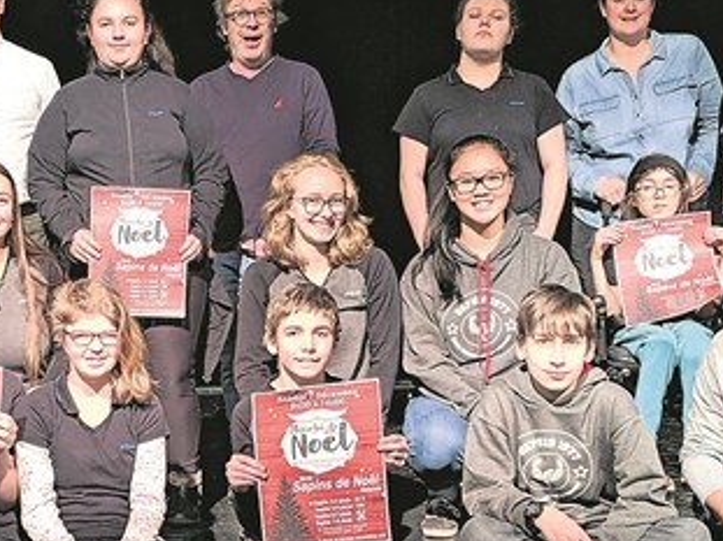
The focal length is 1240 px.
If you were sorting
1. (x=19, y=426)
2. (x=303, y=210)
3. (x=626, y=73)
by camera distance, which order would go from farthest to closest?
(x=626, y=73)
(x=303, y=210)
(x=19, y=426)

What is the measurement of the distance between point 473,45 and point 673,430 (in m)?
1.94

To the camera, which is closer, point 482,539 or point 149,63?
point 482,539

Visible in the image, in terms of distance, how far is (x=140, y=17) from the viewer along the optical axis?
384 cm

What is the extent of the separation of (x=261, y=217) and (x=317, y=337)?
0.99m

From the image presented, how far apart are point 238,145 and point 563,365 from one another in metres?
1.54

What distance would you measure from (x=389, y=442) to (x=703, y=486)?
2.54 feet

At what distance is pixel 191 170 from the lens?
13.0ft

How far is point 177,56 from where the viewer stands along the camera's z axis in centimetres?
605

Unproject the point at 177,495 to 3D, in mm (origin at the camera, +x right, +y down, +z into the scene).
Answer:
(-574, 708, 3827)

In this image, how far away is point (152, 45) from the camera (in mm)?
4067

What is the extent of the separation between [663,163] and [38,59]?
6.92 ft

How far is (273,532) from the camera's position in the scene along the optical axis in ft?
9.74

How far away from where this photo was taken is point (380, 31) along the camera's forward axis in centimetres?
628

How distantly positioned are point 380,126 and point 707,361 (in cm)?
337

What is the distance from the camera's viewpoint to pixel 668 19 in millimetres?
6483

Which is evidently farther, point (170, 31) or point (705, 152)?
point (170, 31)

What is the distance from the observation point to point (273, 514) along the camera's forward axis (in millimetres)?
2974

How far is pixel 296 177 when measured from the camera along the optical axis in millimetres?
3616

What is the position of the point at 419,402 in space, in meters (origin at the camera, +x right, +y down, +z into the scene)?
(0.17, 0.39, 3.67)

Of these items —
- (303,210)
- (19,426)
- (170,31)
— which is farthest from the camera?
(170,31)

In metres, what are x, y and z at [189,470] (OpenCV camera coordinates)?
(-0.54, 0.64, 3.88)

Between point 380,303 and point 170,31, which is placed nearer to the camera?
point 380,303
